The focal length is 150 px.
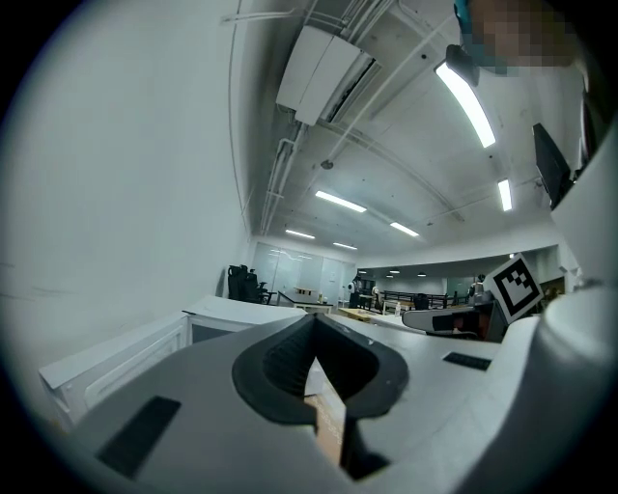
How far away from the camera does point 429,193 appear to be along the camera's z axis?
2.843 m

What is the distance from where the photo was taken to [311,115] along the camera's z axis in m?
1.294

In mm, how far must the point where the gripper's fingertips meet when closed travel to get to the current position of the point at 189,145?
935

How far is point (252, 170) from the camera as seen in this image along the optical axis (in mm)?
2356

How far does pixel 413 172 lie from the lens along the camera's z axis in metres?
2.373

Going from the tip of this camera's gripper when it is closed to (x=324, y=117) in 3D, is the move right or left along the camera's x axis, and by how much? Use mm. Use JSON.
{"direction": "right", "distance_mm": 150}

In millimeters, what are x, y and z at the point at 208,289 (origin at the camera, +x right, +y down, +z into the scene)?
(-1225, 527, 1480)

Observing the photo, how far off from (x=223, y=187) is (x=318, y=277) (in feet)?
16.678

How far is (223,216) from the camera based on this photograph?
1.541 metres

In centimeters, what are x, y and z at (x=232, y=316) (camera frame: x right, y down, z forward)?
(-23.4, 21.2, 37.5)

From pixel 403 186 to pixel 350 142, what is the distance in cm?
176.1

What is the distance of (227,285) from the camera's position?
2621 millimetres

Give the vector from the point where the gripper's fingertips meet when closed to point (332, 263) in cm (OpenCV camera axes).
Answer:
(89.9, 72.7, 602.6)

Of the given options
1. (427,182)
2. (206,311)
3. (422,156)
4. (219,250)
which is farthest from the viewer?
(427,182)

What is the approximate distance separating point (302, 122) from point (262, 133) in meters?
0.997

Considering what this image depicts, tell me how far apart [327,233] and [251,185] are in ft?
13.431

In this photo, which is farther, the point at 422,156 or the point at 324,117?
the point at 422,156

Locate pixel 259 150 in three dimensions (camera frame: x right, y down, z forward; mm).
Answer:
(-939, -1730, 2270)

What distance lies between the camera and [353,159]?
106.04 inches

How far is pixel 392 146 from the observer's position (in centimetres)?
203.1

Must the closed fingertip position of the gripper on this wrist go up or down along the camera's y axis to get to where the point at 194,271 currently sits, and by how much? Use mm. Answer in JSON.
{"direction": "down", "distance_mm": 167}

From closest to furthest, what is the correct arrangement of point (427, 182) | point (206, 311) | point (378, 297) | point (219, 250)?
point (206, 311)
point (219, 250)
point (427, 182)
point (378, 297)

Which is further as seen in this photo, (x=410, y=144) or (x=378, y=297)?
(x=378, y=297)

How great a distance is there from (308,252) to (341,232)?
5.828ft

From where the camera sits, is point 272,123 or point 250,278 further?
point 250,278

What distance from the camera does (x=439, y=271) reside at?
4.972 metres

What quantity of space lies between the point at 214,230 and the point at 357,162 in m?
2.901
